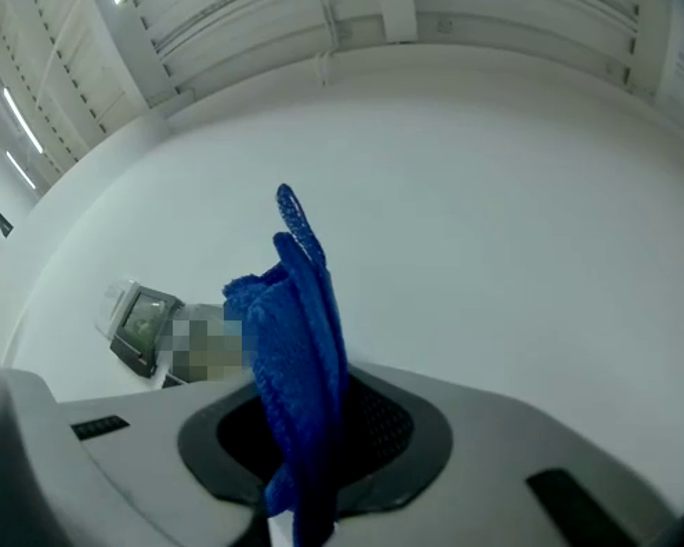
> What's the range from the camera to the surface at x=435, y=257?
16.2 cm
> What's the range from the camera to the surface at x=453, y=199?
19.6 cm
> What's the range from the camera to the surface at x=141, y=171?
62.9 cm
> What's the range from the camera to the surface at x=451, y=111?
34.6 cm
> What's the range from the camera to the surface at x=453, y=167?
22.8 cm
